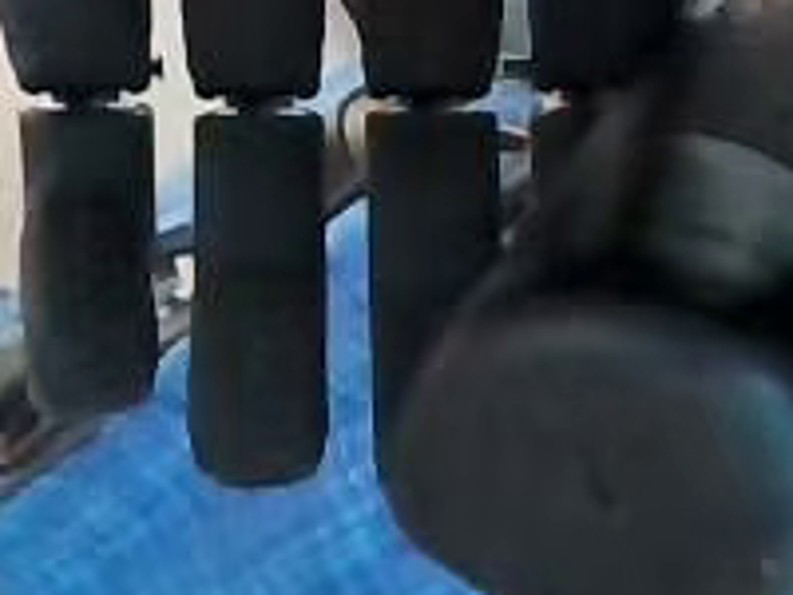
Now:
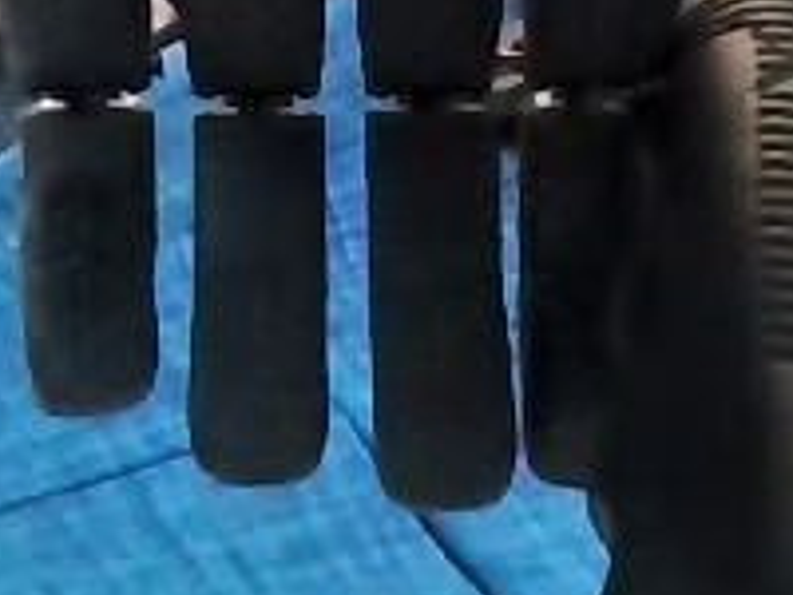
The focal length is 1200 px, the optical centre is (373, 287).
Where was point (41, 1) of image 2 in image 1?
on the gripper
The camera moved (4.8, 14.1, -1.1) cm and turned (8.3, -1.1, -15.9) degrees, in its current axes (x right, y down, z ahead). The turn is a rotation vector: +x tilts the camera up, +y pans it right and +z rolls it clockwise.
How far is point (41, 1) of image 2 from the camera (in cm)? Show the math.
In image 1: it moves with the camera, so can't triangulate
Estimated depth ~ 11.0 cm
